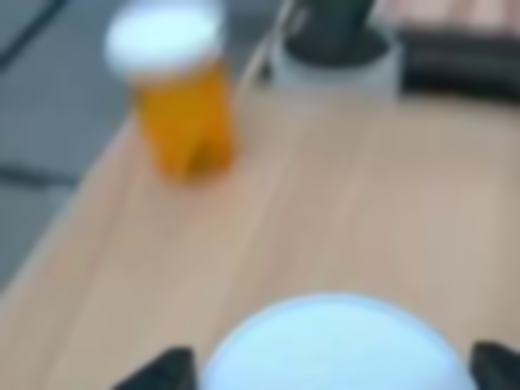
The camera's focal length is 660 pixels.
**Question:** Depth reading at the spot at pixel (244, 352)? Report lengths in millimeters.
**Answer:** 101mm.

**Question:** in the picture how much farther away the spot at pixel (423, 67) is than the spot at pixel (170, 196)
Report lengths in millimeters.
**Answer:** 269mm.

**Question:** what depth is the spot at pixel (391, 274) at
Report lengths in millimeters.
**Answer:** 245mm.

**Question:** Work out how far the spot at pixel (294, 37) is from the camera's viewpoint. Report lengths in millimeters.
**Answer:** 493mm.

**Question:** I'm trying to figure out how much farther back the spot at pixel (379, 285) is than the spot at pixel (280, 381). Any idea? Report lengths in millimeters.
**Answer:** 144mm.

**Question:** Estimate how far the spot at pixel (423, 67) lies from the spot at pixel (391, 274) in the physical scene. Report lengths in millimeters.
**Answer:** 351mm.

